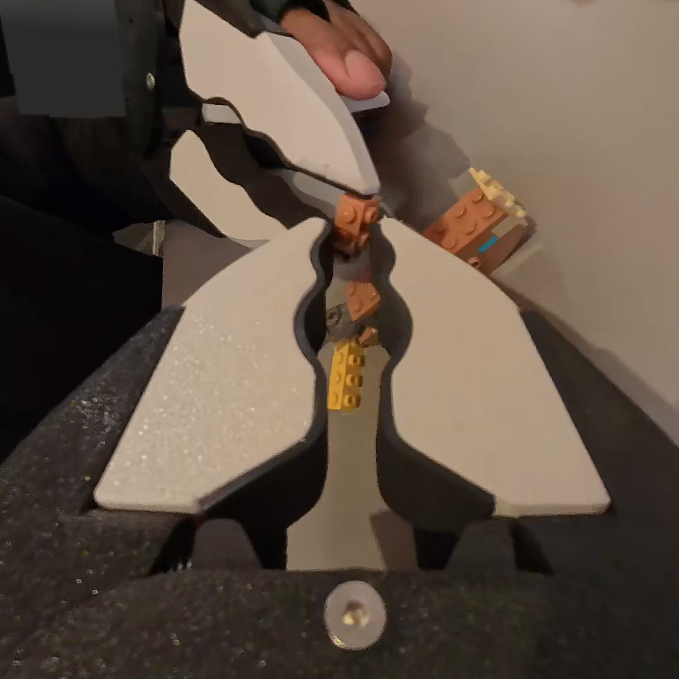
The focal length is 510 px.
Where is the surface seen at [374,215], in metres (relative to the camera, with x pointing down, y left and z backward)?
(-0.034, -0.009, -0.134)

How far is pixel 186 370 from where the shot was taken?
8.4 cm

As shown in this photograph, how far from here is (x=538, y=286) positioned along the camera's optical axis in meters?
0.17

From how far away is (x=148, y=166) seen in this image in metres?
0.21

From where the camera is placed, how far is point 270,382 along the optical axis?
8.2cm

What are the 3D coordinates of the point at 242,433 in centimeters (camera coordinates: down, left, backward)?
(1.2, 1.4, -7.5)

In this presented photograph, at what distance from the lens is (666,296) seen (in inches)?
5.60

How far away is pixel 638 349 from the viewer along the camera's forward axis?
5.71 inches

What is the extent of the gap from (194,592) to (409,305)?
0.06 metres

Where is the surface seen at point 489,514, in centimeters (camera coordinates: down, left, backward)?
(2.1, -1.9, -6.8)

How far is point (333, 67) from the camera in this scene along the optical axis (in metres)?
0.15

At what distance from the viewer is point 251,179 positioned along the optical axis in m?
0.17

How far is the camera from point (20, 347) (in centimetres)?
29.7

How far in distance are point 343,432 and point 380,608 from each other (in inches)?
6.34
